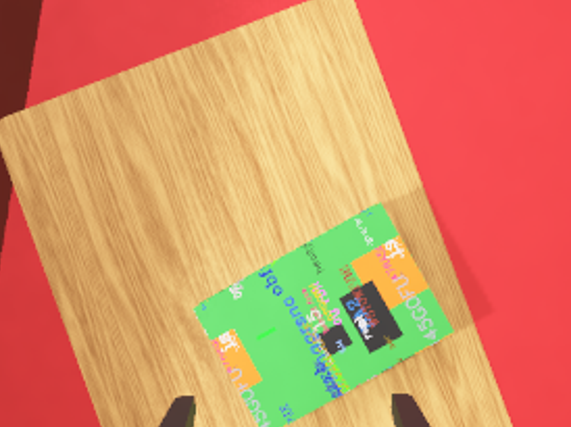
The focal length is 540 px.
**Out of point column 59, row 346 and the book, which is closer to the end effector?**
I'd say the book.

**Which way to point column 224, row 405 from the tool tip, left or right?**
Looks like left.

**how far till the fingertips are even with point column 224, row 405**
22.7 cm from the fingertips.

